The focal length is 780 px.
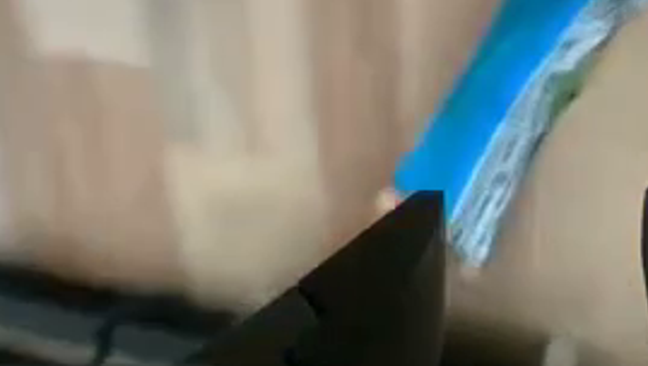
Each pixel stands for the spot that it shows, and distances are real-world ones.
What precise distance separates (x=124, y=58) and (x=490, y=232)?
0.14 m

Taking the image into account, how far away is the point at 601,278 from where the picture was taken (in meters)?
0.26

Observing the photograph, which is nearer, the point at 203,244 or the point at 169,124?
the point at 169,124

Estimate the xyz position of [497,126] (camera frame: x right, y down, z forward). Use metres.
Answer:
(0.051, -0.016, 0.223)

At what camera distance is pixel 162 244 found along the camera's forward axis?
33.6 centimetres

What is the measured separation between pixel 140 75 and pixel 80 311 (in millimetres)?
105

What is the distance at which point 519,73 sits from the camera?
0.21m

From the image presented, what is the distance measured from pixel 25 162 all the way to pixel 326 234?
126 millimetres

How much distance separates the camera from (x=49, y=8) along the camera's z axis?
0.922ft

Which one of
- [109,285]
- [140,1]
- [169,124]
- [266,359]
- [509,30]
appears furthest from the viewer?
[109,285]

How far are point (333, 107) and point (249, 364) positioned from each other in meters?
0.20

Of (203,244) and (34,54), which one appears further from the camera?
(203,244)

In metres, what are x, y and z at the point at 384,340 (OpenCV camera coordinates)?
(0.005, 0.013, 0.069)

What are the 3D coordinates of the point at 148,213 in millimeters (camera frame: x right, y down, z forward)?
(-66, 11, 328)

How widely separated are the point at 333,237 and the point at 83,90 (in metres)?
0.10

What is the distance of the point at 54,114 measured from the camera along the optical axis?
0.31 metres

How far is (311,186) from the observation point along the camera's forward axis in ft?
0.94

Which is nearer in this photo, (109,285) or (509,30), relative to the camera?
(509,30)

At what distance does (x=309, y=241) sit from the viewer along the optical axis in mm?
304

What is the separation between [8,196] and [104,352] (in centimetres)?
8.1

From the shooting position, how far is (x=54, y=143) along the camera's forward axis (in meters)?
0.32

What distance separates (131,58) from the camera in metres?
0.28

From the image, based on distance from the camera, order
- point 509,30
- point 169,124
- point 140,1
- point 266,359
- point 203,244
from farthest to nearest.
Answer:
point 203,244, point 169,124, point 140,1, point 509,30, point 266,359
